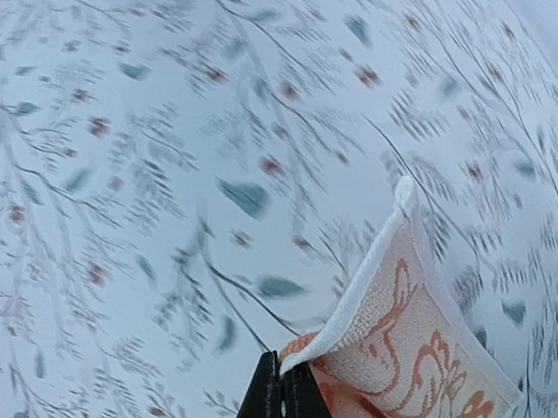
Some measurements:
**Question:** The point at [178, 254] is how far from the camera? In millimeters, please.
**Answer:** 189 millimeters

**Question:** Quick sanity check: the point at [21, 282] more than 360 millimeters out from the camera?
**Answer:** no

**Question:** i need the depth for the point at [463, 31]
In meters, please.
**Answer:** 0.227 meters

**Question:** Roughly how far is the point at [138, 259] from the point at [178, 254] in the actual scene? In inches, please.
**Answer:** 1.1 inches

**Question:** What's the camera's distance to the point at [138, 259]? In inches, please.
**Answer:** 7.4 inches

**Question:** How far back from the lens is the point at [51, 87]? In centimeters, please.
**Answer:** 20.1 centimeters

